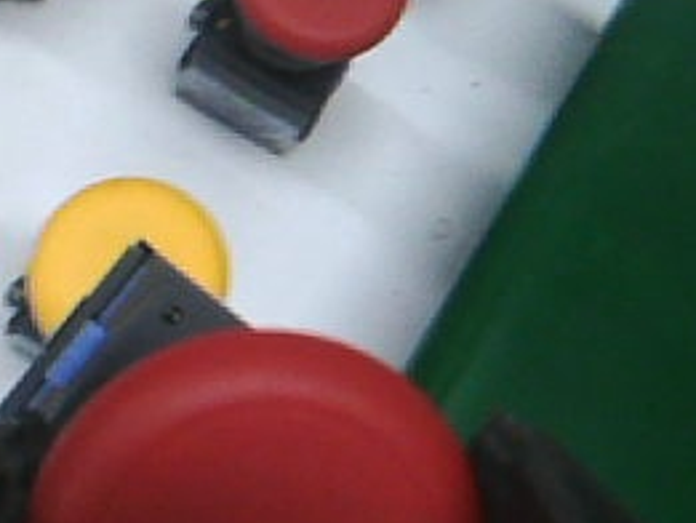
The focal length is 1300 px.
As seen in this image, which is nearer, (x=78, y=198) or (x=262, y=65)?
(x=78, y=198)

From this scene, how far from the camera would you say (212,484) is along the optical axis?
0.110m

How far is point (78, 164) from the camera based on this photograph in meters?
0.324

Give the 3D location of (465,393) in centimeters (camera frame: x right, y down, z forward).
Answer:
(2.3, 2.6, 26.5)

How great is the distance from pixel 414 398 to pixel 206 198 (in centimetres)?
21.9

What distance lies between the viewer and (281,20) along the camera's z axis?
0.265m

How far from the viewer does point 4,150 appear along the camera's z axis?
320 millimetres

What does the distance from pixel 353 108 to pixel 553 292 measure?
95 millimetres

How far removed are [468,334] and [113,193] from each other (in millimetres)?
77

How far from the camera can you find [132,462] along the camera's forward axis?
109 millimetres

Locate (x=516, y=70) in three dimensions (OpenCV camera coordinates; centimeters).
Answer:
(4.6, -5.2, 36.1)

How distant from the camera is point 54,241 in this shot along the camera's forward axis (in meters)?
0.246

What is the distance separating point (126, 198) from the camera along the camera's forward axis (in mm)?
250

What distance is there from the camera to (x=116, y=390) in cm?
11.4

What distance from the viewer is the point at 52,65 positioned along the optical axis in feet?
1.073

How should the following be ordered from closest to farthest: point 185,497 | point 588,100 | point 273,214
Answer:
point 185,497 < point 588,100 < point 273,214

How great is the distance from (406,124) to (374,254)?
37 mm

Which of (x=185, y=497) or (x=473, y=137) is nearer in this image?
(x=185, y=497)

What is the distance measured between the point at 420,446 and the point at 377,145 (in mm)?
237

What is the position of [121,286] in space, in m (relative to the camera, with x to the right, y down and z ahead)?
(-0.027, 0.003, 0.156)

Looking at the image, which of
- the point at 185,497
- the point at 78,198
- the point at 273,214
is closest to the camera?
the point at 185,497
